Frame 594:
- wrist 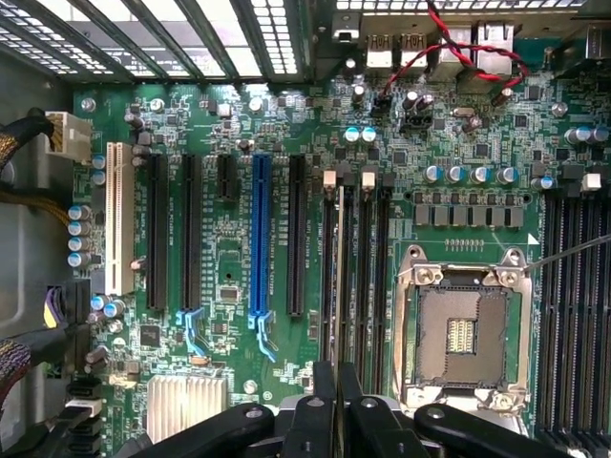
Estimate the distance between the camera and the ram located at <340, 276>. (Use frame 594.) It's about 21.2 cm away.
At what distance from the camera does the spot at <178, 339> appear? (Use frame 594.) Close to 22.2 cm.
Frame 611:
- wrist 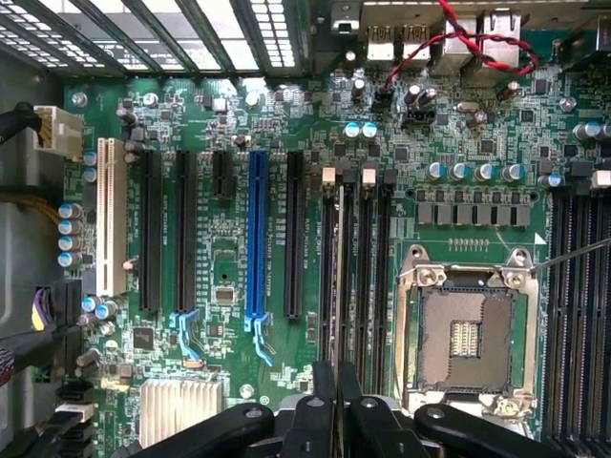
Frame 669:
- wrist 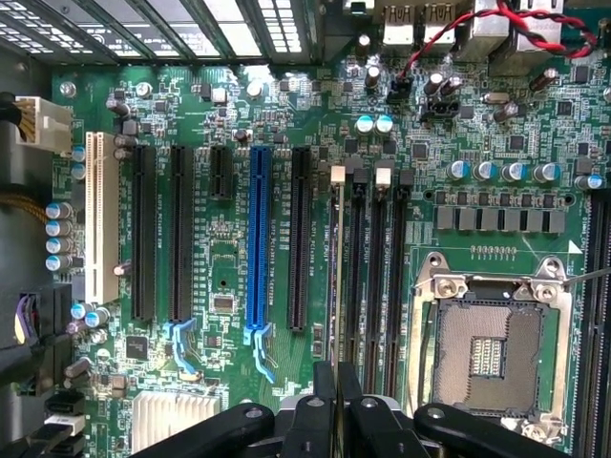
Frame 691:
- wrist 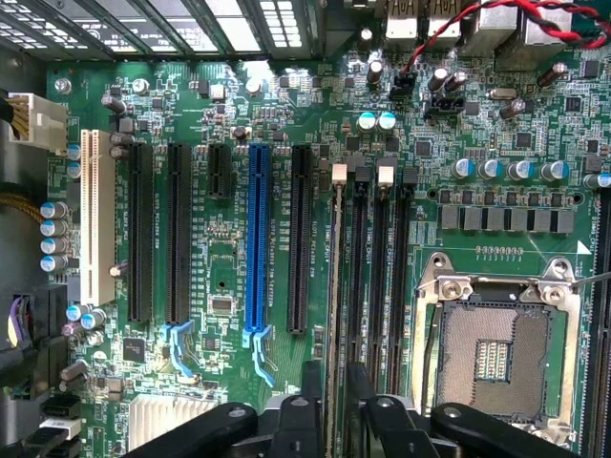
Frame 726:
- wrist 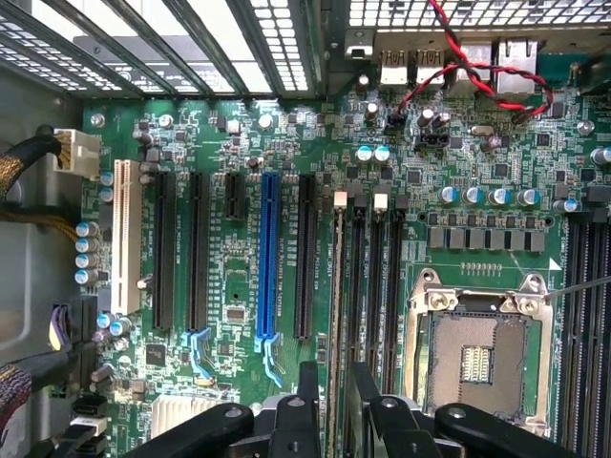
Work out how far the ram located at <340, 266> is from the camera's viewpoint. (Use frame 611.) 20.5 cm from the camera.
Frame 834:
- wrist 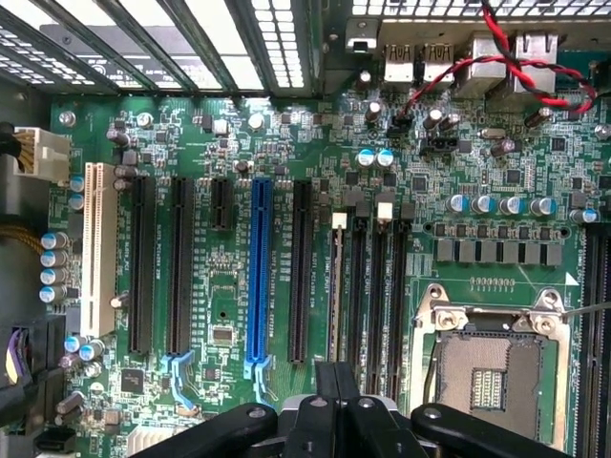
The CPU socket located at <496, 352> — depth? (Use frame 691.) Estimated at 18.0 cm.
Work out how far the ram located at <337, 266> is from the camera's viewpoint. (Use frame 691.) Its depth is about 18.2 cm.
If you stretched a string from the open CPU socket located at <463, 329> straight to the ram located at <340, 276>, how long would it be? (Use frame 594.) Roughly 7.8 cm in a straight line.
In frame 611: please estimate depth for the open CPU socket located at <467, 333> I'd say 20.7 cm.
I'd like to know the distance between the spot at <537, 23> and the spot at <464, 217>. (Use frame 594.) Best guess: 10.0 cm.
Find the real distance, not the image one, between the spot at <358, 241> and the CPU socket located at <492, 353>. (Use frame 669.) My estimate is 8.7 cm.
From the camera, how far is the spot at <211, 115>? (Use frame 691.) 18.8 cm.
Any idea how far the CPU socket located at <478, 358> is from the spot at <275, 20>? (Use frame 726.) ~19.1 cm
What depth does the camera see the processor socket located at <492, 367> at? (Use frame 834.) It's 18.5 cm away.
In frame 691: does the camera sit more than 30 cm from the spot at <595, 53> no
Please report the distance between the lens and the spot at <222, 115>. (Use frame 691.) Around 18.8 cm.
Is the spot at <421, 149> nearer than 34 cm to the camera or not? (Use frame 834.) yes
